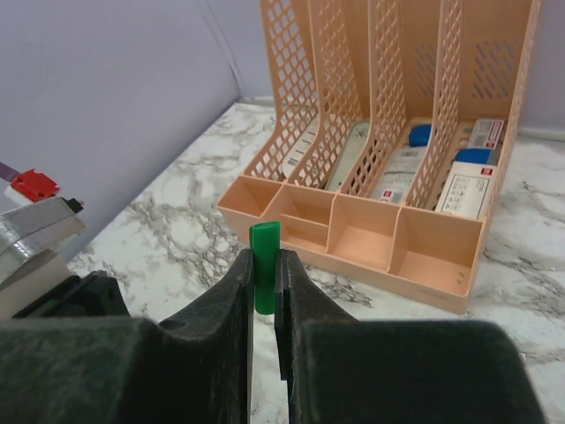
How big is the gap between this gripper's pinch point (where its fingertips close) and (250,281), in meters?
0.031

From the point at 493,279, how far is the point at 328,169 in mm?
270

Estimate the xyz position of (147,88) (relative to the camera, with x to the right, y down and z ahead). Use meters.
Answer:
(-0.283, -0.259, 0.716)

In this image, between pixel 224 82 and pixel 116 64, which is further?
pixel 224 82

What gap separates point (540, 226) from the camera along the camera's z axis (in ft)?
1.329

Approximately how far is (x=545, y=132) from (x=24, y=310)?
621mm

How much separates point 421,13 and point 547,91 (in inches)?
7.95

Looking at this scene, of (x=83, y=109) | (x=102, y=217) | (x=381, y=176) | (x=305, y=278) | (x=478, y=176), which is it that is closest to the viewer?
(x=305, y=278)

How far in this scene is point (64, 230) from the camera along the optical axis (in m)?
0.170

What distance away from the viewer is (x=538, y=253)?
386 mm

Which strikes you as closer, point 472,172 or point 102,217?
point 472,172

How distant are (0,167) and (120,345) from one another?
0.674 feet

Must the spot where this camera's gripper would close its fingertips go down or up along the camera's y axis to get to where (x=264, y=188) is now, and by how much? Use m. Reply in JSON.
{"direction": "up", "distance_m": 0.054}

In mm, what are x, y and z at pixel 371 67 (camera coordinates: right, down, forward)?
(108, -181, 429)

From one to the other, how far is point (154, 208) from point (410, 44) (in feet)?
1.739

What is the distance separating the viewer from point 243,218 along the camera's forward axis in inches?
18.47

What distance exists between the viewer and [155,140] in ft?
2.500

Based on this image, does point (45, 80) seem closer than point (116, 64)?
Yes

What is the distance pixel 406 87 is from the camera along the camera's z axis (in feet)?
1.762

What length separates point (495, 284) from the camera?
0.379 meters

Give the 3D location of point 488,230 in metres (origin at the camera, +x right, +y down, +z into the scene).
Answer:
(0.237, 0.019, 0.400)

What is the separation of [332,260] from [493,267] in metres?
0.183

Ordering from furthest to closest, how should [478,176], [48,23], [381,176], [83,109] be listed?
1. [83,109]
2. [48,23]
3. [381,176]
4. [478,176]

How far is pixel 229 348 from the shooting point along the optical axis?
0.073 meters

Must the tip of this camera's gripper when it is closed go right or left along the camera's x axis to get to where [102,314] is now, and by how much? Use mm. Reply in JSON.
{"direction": "left", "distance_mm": 103}

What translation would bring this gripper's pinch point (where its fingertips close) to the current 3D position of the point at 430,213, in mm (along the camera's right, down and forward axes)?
(160, -19, 214)

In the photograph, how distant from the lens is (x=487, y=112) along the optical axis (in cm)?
51.4
